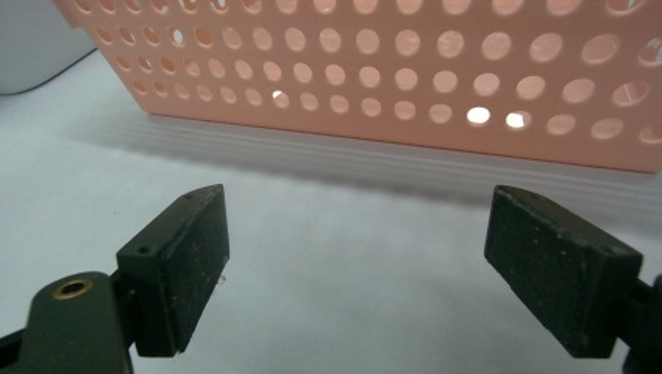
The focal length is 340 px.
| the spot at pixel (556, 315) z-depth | 69 mm |
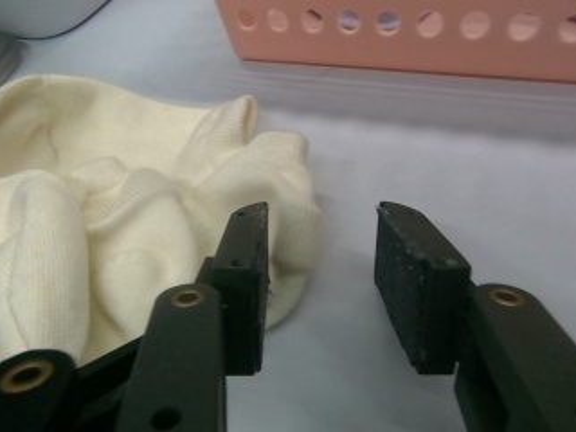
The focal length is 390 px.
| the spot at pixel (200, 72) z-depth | 188 mm |
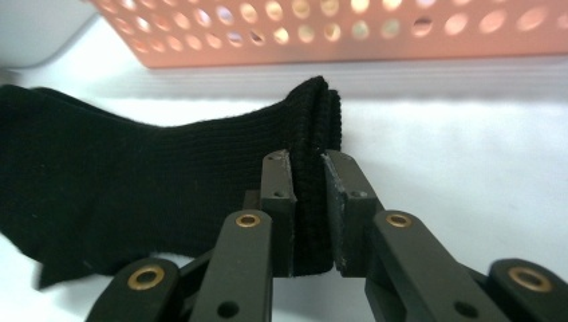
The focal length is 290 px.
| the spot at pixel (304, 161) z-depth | 100 mm |
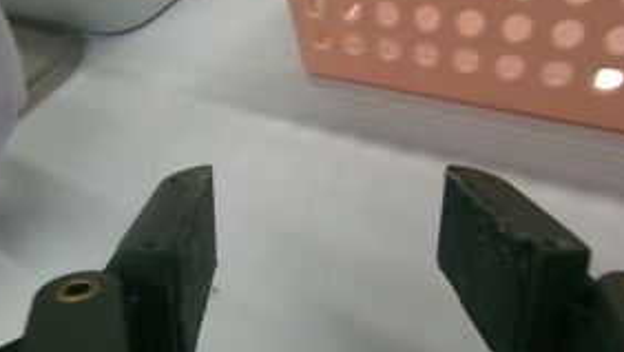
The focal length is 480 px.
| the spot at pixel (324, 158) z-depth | 187 mm |
